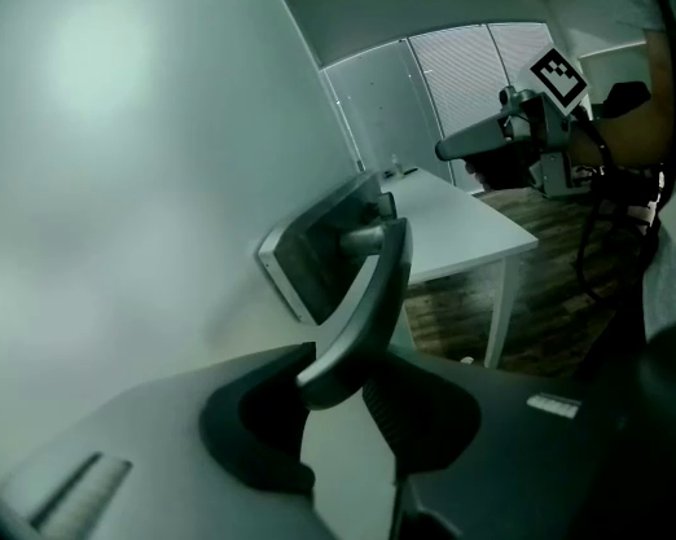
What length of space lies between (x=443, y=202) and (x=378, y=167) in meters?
1.77

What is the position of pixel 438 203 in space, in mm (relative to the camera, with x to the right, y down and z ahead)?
(435, -280, 758)

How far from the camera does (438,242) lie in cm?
54.3

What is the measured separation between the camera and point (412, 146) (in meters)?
1.98

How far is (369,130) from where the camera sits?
6.449 ft

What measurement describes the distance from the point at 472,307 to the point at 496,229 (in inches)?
29.53

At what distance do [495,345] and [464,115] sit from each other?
97.21 inches

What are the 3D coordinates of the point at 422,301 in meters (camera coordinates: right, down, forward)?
(0.564, 0.214, 1.245)

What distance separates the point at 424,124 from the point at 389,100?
1.641ft

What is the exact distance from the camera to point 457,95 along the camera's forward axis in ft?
4.94

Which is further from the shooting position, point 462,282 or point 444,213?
point 462,282

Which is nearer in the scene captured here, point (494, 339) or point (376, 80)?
point (494, 339)

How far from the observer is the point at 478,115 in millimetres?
1571

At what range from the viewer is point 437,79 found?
1461mm

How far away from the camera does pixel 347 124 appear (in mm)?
1977

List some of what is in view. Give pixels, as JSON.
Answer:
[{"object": "lever", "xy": [367, 292]}]

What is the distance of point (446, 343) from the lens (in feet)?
3.09

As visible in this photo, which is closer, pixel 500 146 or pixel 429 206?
pixel 500 146
